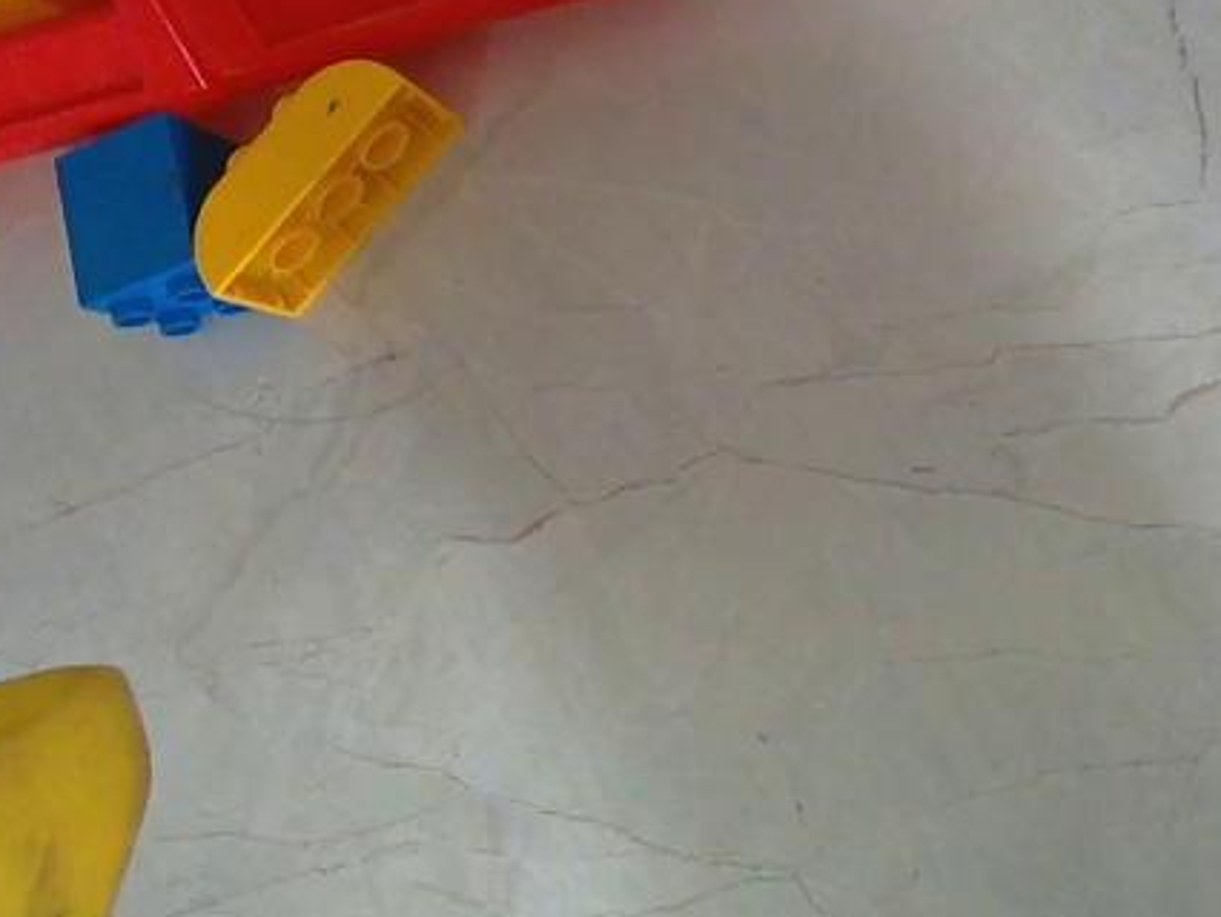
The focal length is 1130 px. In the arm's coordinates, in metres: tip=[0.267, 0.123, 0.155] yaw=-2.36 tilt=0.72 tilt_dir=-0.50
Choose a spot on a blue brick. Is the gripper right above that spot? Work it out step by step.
Blue brick: at (139, 216)
Where the gripper would land: (869, 620)
Error right in the picture ≈ -0.157 m
Error up in the picture ≈ 0.089 m
Picture right, in the arm's axes = (cos(yaw), sin(yaw)) = (cos(-2.36), sin(-2.36)) = (-0.710, -0.704)
Picture up, in the arm's axes = (-sin(yaw), cos(yaw)) = (0.704, -0.710)
Move = error right × picture right + error up × picture up = -0.157 × (-0.710, -0.704) + 0.089 × (0.704, -0.710) = (0.174, 0.047) m
Goal = tip + move = (0.267, 0.123) + (0.174, 0.047) = (0.441, 0.170) m
Distance to move = √(0.174² + 0.047²) = 0.180 m
Lined up (within 0.02 m)? 0.180 ≥ 0.02, so no
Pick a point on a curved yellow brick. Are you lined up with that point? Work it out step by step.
Curved yellow brick: at (328, 187)
Where the gripper would land: (869, 620)
Error right in the picture ≈ -0.113 m
Error up in the picture ≈ 0.094 m
Picture right, in the arm's axes = (cos(yaw), sin(yaw)) = (cos(-2.36), sin(-2.36)) = (-0.710, -0.704)
Picture up, in the arm's axes = (-sin(yaw), cos(yaw)) = (0.704, -0.710)
Move = error right × picture right + error up × picture up = -0.113 × (-0.710, -0.704) + 0.094 × (0.704, -0.710) = (0.146, 0.013) m
Goal = tip + move = (0.267, 0.123) + (0.146, 0.013) = (0.413, 0.136) m
Distance to move = √(0.146² + 0.013²) = 0.147 m
Lined up (within 0.02 m)? 0.147 ≥ 0.02, so no
